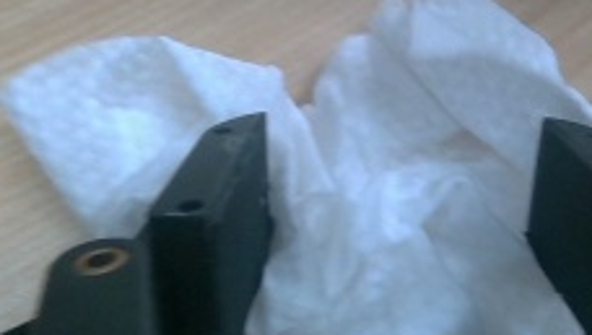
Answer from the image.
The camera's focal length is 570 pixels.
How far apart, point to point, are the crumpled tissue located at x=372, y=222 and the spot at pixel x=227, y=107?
Looks like 3.3 centimetres.
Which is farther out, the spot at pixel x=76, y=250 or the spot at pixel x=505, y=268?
The spot at pixel x=505, y=268 is more distant.
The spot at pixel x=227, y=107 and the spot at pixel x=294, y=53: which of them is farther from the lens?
It's the spot at pixel x=294, y=53.
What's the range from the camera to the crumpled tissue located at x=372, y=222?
Roughly 9.6 centimetres.
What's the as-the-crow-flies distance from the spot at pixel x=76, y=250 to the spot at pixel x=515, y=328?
6.7 centimetres or so.
